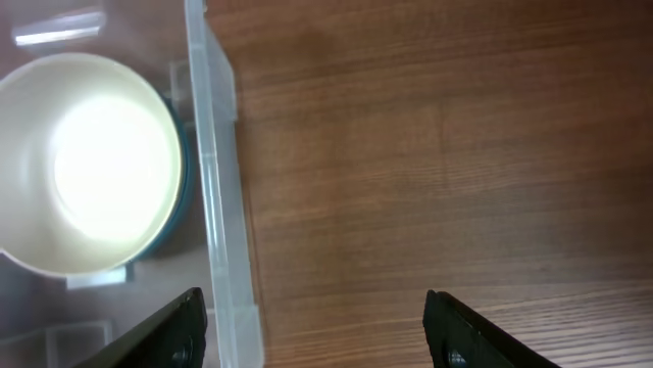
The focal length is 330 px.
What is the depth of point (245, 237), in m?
0.36
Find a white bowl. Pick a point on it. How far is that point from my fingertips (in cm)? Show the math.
Where the fingertips would meet: pixel (322, 304), depth ≈ 9.5 cm
White bowl: pixel (92, 159), depth ≈ 35.7 cm
Ahead = object depth − fingertip depth = 35.7 − 9.5 = 26.2 cm
Right of the fingertips ≈ -25.1 cm
Down from the fingertips ≈ -6.0 cm
Distance = √(ahead² + right² + down²) = √(26.2² + (-25.1)² + (-6.0)²) = 36.8 cm
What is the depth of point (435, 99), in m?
0.36
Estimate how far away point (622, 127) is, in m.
0.34
